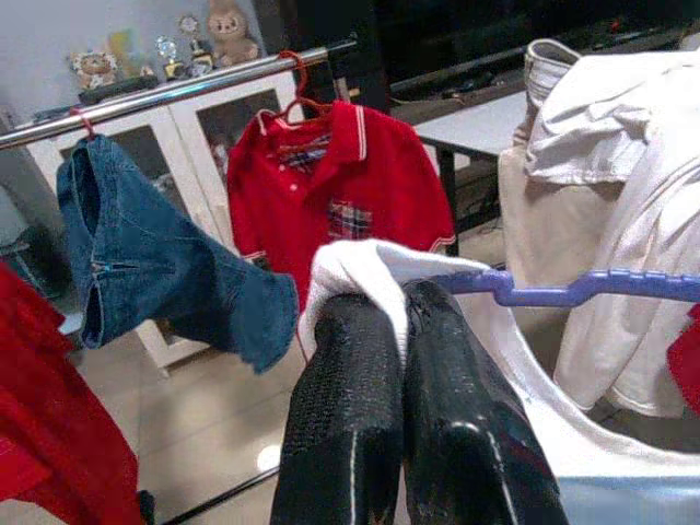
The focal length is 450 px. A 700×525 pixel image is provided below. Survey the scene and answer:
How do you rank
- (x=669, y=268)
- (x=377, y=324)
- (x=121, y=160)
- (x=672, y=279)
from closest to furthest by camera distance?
(x=377, y=324)
(x=672, y=279)
(x=669, y=268)
(x=121, y=160)

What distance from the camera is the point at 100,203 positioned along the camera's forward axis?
2.044 ft

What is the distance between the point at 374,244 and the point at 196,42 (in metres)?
1.450

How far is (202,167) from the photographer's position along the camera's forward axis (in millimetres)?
1231

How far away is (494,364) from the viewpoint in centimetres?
7.0

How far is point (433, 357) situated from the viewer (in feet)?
0.221

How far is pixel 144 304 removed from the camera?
1.988 feet

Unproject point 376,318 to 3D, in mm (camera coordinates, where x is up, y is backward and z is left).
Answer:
(-9, -72, -4)

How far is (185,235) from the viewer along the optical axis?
598 mm

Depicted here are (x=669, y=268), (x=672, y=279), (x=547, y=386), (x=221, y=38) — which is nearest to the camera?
(x=672, y=279)

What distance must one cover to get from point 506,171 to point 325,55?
31.7 centimetres

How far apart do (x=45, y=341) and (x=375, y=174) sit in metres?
0.615

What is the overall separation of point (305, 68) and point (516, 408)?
68.7 centimetres

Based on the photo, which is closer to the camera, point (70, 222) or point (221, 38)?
point (70, 222)

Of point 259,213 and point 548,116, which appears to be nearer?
point 548,116

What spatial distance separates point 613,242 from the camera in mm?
480

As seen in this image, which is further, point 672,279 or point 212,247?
point 212,247

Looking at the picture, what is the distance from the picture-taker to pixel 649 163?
440 mm

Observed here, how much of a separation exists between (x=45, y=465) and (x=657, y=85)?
2.964 feet

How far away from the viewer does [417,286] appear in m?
0.088

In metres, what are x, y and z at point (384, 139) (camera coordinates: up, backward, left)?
(0.179, -0.640, -0.046)

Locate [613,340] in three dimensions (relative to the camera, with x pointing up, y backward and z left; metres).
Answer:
(-0.093, -0.523, -0.311)

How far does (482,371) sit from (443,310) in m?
0.016
